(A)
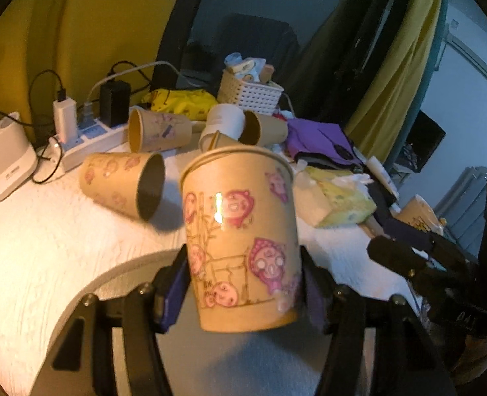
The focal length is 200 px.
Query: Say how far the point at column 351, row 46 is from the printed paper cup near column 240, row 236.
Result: 108.6 cm
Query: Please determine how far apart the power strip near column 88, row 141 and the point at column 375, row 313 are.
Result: 34.9 cm
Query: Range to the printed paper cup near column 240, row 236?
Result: 8.4 cm
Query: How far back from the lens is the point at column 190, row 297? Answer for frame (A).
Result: 16.5 cm
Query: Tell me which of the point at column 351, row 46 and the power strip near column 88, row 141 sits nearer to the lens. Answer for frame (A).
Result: the power strip near column 88, row 141
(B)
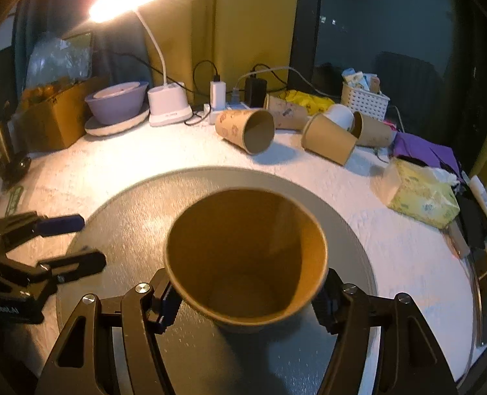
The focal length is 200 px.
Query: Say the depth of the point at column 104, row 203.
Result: 21.0 cm
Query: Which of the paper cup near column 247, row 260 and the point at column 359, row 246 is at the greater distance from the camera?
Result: the point at column 359, row 246
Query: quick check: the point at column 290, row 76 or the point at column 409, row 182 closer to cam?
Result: the point at column 409, row 182
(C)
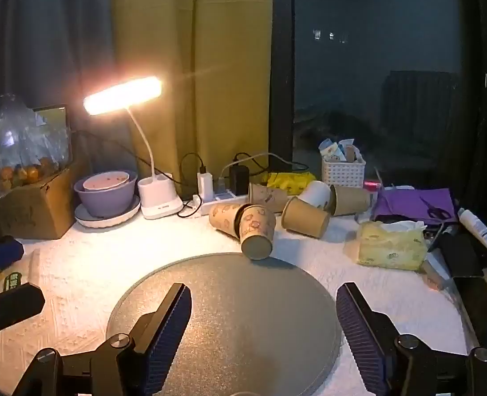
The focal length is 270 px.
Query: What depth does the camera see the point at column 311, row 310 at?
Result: 33.7 cm
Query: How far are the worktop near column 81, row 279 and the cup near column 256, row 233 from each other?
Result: 31.8 cm
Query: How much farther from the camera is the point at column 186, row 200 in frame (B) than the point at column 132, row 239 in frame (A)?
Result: 3.1 cm
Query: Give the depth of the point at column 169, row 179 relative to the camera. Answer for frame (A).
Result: 26.2 cm
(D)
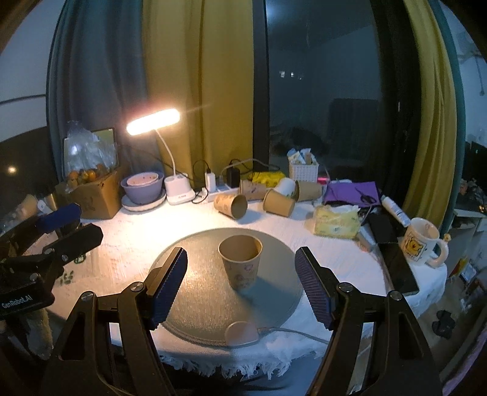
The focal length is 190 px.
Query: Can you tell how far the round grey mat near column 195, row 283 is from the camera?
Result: 32.0 cm
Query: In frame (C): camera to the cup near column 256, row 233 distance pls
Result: 43.4 cm
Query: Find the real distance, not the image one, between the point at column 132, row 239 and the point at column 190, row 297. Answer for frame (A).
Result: 8.5 cm
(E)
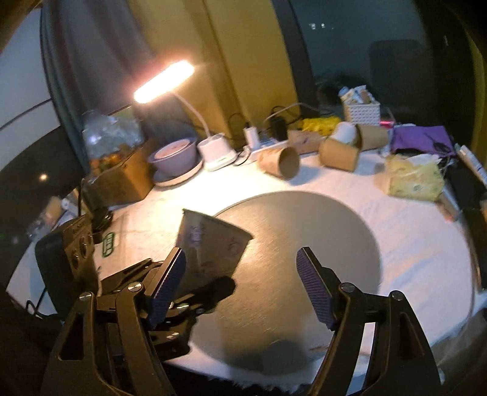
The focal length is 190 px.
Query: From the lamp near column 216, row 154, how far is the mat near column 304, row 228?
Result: 37.2 cm
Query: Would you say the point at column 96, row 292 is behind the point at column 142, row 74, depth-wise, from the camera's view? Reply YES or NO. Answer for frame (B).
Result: NO
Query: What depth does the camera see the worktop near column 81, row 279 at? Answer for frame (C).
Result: 40.0 cm
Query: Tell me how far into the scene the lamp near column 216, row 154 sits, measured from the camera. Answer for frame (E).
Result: 55.2 cm
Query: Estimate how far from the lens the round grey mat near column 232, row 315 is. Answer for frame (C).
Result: 33.4 cm
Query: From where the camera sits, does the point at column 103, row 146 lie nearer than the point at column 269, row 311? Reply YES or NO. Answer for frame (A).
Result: NO
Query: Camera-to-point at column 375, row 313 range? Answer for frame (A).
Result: 6.3 cm
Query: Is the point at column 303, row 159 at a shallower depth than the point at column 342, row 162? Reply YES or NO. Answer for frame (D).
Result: YES
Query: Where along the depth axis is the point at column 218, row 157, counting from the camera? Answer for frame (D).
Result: 65.9 cm
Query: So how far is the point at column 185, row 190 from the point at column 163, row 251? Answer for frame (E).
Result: 20.6 cm
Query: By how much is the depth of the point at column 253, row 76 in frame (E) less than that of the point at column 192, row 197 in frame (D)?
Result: 20.3 cm
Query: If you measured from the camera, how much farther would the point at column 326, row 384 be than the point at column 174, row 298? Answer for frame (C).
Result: 13.0 cm
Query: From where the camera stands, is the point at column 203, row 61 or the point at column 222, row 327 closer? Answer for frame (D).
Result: the point at column 222, row 327
